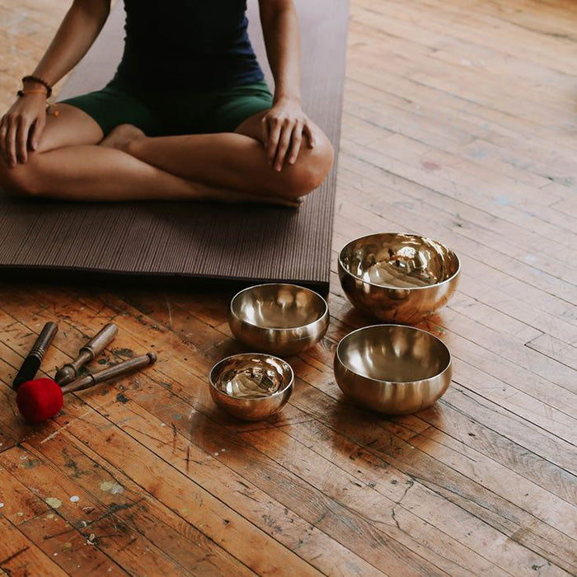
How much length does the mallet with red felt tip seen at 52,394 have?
0.23 metres.
